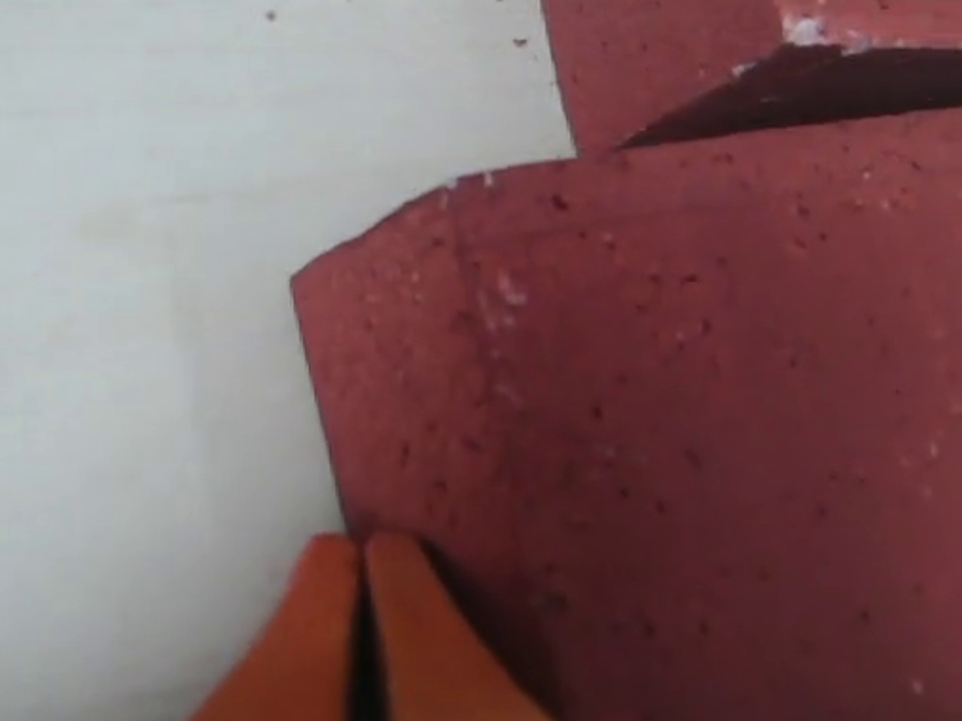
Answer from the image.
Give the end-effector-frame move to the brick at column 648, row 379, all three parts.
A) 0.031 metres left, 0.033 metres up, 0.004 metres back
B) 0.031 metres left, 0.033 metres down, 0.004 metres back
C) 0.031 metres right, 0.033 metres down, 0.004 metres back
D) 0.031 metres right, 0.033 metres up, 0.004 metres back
D
